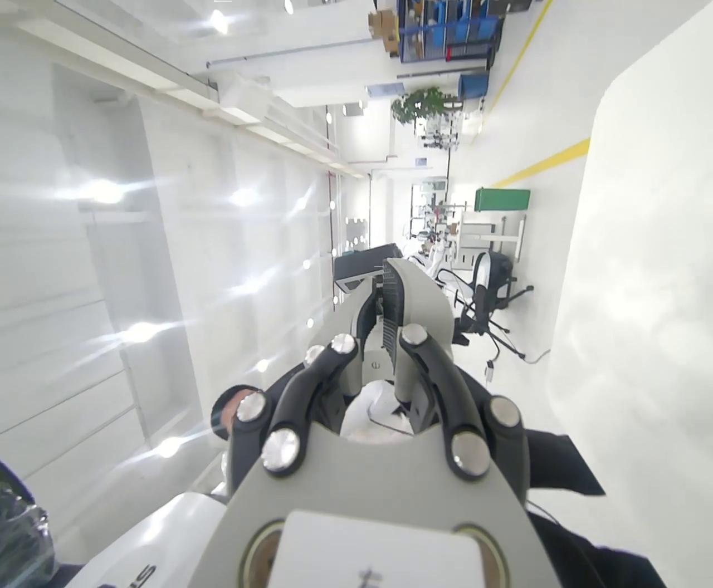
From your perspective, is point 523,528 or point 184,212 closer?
point 523,528

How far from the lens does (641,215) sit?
1.053 feet

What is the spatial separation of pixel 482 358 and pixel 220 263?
4.73 meters

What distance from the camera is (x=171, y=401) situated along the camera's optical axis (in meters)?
3.89

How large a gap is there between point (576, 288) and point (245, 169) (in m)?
5.91

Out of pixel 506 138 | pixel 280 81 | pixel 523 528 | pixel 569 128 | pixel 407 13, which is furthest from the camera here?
pixel 280 81

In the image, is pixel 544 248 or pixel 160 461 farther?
pixel 160 461

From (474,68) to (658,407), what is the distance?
18.652 feet

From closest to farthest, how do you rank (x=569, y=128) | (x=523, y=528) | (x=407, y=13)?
(x=523, y=528) → (x=569, y=128) → (x=407, y=13)

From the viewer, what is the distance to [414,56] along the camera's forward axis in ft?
13.77

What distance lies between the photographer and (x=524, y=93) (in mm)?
2853

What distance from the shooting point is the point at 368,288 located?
118 mm

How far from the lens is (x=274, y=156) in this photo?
18.644 feet

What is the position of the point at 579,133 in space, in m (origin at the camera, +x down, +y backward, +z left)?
(-0.997, -1.749, -1.418)

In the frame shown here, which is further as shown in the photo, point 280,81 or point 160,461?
point 280,81

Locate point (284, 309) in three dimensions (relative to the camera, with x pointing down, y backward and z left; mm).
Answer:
(808, -5872, 2206)

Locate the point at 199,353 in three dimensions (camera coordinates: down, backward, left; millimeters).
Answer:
(1315, -4141, 2991)

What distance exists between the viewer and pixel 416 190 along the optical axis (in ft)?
22.63

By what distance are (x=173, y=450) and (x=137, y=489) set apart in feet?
1.66

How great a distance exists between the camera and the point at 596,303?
39.2cm

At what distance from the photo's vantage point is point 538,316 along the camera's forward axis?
7.192 ft

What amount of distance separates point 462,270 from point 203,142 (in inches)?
194.14

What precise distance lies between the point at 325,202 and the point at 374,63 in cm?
359.9
